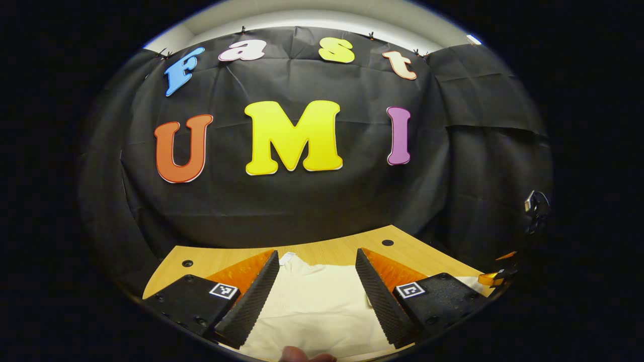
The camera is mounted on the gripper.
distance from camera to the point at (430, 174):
68 cm
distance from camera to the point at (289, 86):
48 cm
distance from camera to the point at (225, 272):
8 cm
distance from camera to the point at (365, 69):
55 cm
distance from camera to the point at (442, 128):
65 cm
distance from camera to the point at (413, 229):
72 cm
